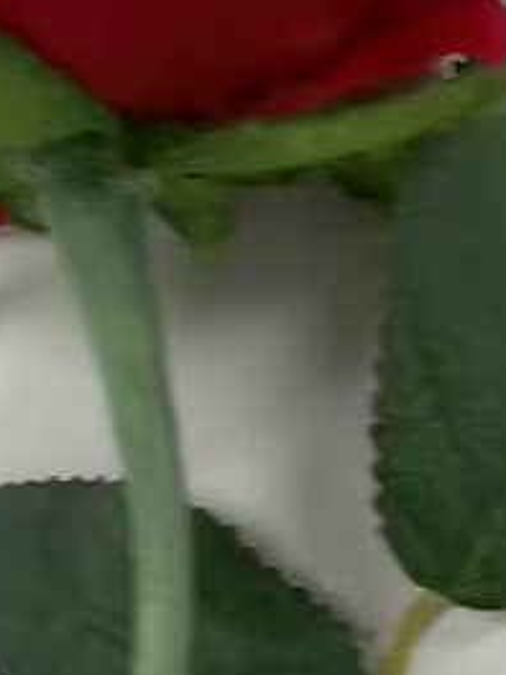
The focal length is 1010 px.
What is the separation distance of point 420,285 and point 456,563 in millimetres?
29

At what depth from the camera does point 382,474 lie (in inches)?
4.06

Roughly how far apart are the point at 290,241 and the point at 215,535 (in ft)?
0.114

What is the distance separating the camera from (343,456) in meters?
0.113

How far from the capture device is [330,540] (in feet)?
0.369

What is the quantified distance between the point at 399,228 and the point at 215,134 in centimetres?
2.2

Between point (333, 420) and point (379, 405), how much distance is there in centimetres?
1.3

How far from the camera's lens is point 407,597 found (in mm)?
110

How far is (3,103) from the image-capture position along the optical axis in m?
0.078

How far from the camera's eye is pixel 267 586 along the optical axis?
110 millimetres

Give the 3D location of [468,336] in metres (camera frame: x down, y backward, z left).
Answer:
(0.000, -0.101, -0.022)

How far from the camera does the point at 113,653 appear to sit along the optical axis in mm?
100

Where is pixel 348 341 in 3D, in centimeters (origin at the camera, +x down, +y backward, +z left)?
(0.1, -11.5, -1.1)

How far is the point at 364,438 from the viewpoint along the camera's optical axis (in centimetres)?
11.3

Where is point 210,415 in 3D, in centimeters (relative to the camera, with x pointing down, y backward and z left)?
(0.9, -11.7, 0.5)

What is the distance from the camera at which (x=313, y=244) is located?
117 millimetres
